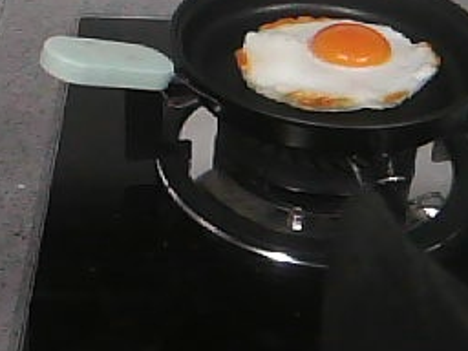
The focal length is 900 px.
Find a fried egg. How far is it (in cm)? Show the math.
Pixel: (319, 64)
Opposite edges: (238, 63), (437, 63)
Size in pixels = 437 − 238 = 199 px
True size ≈ 10.4 cm
Distance from the camera = focal length × true size / size in pixels = 900 × 10.4 / 199 = 47.0 cm
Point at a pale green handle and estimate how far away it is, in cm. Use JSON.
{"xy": [75, 61], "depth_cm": 38.8}
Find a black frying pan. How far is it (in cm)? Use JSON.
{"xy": [231, 6], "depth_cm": 52.1}
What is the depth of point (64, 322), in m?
0.414
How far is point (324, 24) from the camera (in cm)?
50.6
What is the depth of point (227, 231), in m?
0.456
